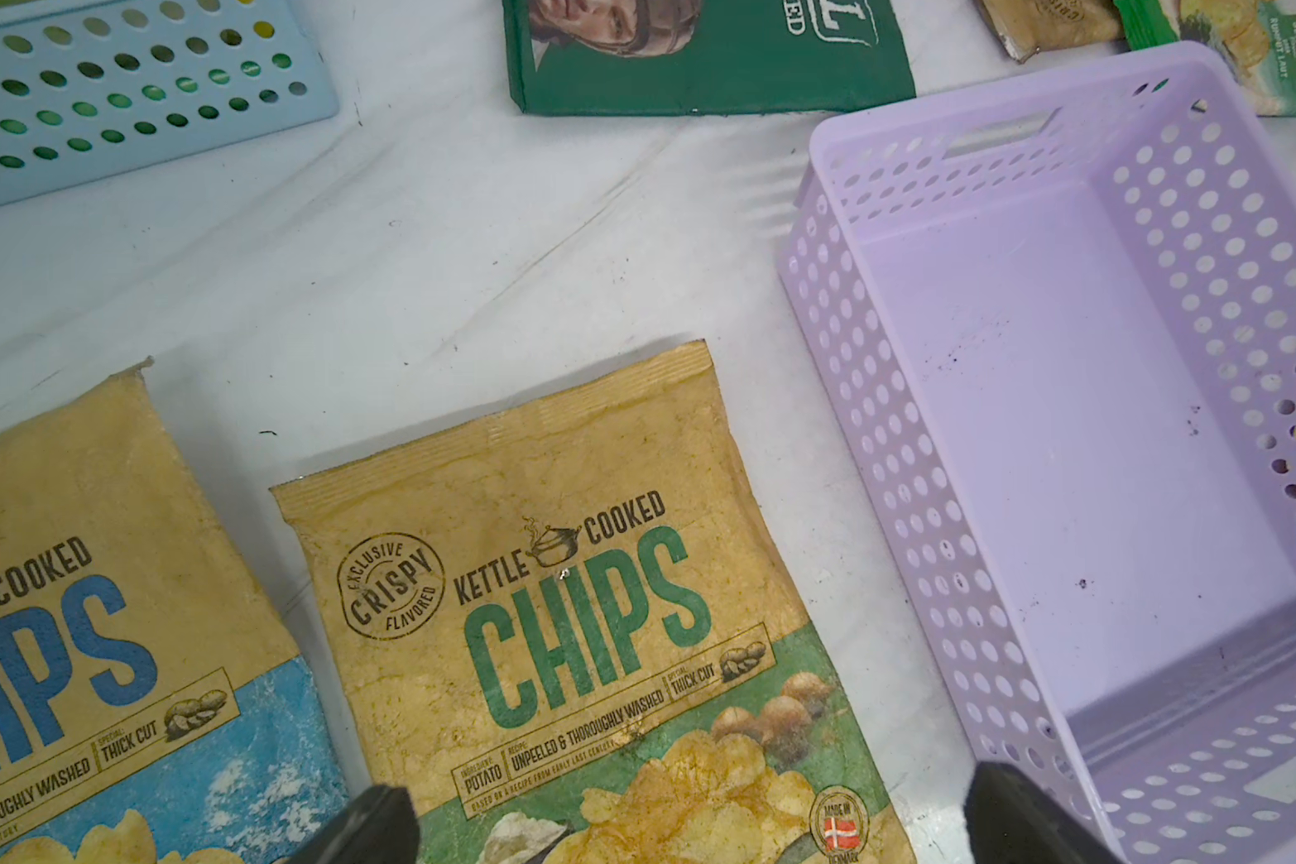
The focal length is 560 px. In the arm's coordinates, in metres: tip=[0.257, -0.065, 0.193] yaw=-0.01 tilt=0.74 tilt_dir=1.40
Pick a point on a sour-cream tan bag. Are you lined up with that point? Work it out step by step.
Sour-cream tan bag: at (610, 643)
Spot straight below the gripper: (598, 702)
Gap right in the image ≈ 0.005 m
Gap up in the image ≈ 0.024 m
Image right, in the arm's axes = (cos(yaw), sin(yaw)) = (cos(-0.01), sin(-0.01)) = (1.000, -0.010)
Image up, in the arm's axes = (-sin(yaw), cos(yaw)) = (0.010, 1.000)
Move = gap right × image right + gap up × image up = 0.005 × (1.000, -0.010) + 0.024 × (0.010, 1.000) = (0.005, 0.024) m
Target = tip + move = (0.257, -0.065) + (0.005, 0.024) = (0.262, -0.041) m
Distance to move = √(0.005² + 0.024²) = 0.025 m
Lined up (within 0.02 m)? 0.025 ≥ 0.02, so no
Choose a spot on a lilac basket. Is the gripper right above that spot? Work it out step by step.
Lilac basket: at (913, 437)
Spot straight below the gripper: (598, 702)
Gap right in the image ≈ 0.132 m
Gap up in the image ≈ 0.105 m
Image right, in the arm's axes = (cos(yaw), sin(yaw)) = (cos(-0.01), sin(-0.01)) = (1.000, -0.010)
Image up, in the arm's axes = (-sin(yaw), cos(yaw)) = (0.010, 1.000)
Move = gap right × image right + gap up × image up = 0.132 × (1.000, -0.010) + 0.105 × (0.010, 1.000) = (0.133, 0.104) m
Target = tip + move = (0.257, -0.065) + (0.133, 0.104) = (0.390, 0.039) m
Distance to move = √(0.133² + 0.104²) = 0.169 m
Lined up (within 0.02 m)? 0.169 ≥ 0.02, so no
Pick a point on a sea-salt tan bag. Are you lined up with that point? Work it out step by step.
Sea-salt tan bag: at (51, 608)
Spot straight below the gripper: (598, 702)
Gap right in the image ≈ -0.228 m
Gap up in the image ≈ 0.038 m
Image right, in the arm's axes = (cos(yaw), sin(yaw)) = (cos(-0.01), sin(-0.01)) = (1.000, -0.010)
Image up, in the arm's axes = (-sin(yaw), cos(yaw)) = (0.010, 1.000)
Move = gap right × image right + gap up × image up = -0.228 × (1.000, -0.010) + 0.038 × (0.010, 1.000) = (-0.228, 0.040) m
Target = tip + move = (0.257, -0.065) + (-0.228, 0.040) = (0.029, -0.025) m
Distance to move = √((-0.228)² + 0.040²) = 0.231 m
Lined up (within 0.02 m)? 0.231 ≥ 0.02, so no
